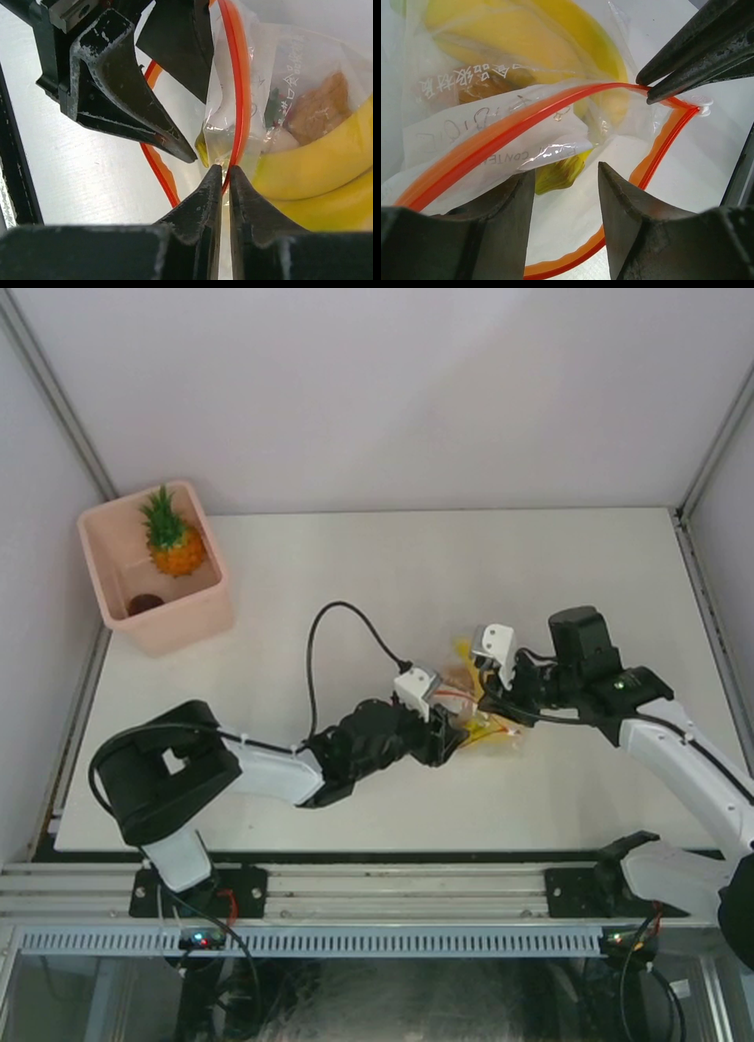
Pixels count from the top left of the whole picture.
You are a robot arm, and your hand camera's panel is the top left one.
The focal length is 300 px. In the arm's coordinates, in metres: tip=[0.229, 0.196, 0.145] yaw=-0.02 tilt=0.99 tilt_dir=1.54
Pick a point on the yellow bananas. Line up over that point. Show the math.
Yellow bananas: pixel (347, 156)
Spot straight below the gripper: (221, 167)
Error right in the picture ≈ 0.083 m
Error up in the picture ≈ 0.008 m
Picture right, in the arm's axes = (cos(yaw), sin(yaw)) = (cos(-0.02), sin(-0.02)) = (1.000, -0.020)
Picture up, in the arm's axes = (-sin(yaw), cos(yaw)) = (0.020, 1.000)
Move = error right · picture right + error up · picture up = 0.083 · (1.000, -0.020) + 0.008 · (0.020, 1.000) = (0.083, 0.006) m
Goal = tip + move = (0.229, 0.196) + (0.083, 0.006) = (0.312, 0.202) m
Distance to move = √(0.083² + 0.006²) = 0.083 m
Lined up before moving (within 0.02 m)? 0.083 ≥ 0.02, so no
